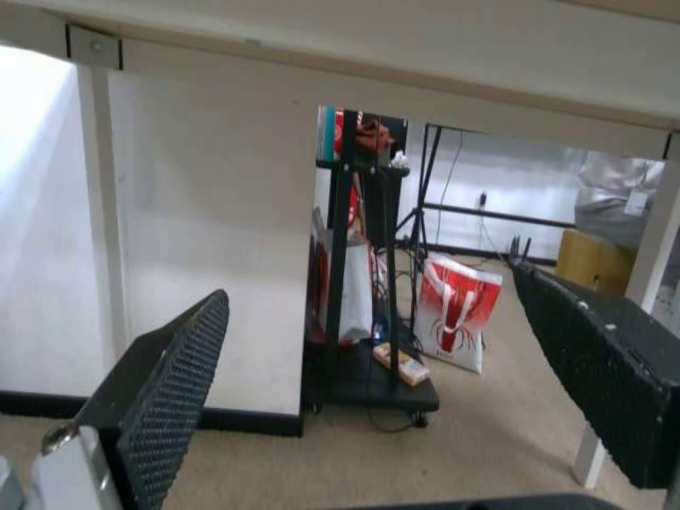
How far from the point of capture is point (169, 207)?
31.34 inches

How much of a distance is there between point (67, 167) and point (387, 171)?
30.39 inches

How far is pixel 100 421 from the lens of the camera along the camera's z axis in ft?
0.216

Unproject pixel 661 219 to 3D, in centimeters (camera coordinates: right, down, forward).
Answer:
(73.4, -7.4, 77.5)

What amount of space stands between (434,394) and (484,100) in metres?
0.671

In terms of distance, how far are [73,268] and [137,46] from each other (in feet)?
1.496

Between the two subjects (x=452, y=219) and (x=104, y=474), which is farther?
(x=452, y=219)

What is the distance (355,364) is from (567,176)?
107.53 inches

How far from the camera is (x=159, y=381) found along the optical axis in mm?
76

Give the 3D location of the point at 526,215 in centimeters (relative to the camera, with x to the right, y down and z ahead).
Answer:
(163.1, -30.6, 297.8)

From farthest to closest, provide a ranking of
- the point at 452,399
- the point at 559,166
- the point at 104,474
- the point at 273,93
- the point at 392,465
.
the point at 559,166, the point at 452,399, the point at 392,465, the point at 273,93, the point at 104,474

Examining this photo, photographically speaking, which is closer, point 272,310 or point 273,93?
point 273,93

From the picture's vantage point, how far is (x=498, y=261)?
9.826 feet

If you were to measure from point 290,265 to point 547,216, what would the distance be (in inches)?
114.72

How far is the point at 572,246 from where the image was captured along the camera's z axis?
1.905 m

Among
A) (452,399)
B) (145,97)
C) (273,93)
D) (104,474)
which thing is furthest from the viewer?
(452,399)

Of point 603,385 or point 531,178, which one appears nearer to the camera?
point 603,385

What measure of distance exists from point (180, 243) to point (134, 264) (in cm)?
11.9

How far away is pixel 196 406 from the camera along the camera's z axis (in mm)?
96

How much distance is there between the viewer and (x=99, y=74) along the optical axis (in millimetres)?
653

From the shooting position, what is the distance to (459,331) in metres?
1.341

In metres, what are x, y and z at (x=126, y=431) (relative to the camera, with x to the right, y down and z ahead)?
(-0.041, 0.024, 0.065)

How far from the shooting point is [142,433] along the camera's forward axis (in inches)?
2.75
